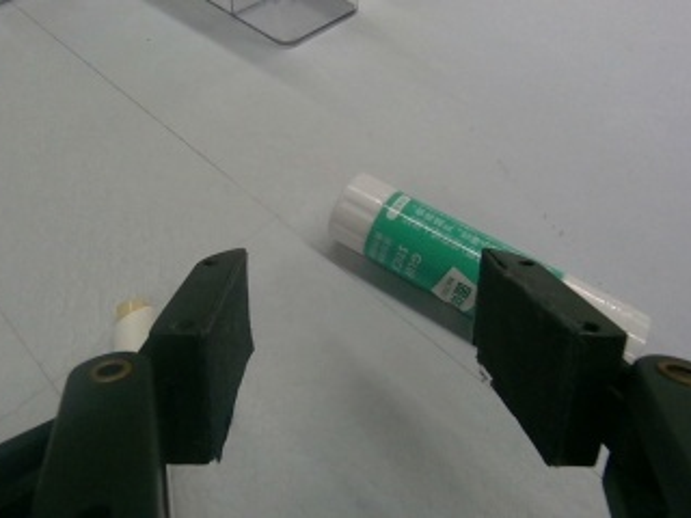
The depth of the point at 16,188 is 177 millimeters.
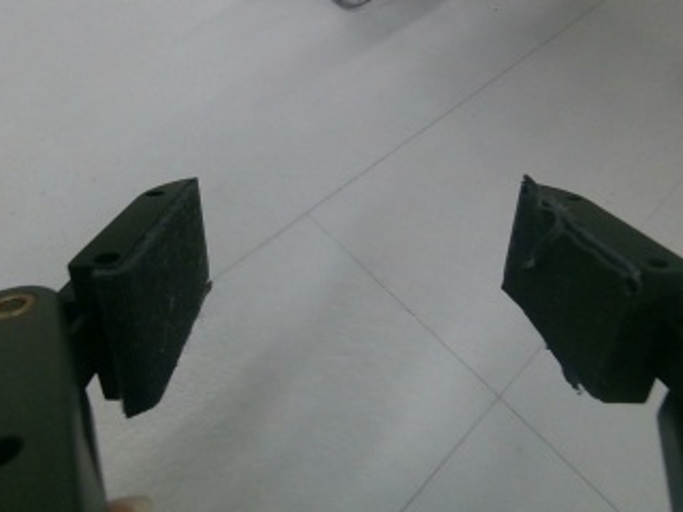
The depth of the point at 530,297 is 102 millimeters.
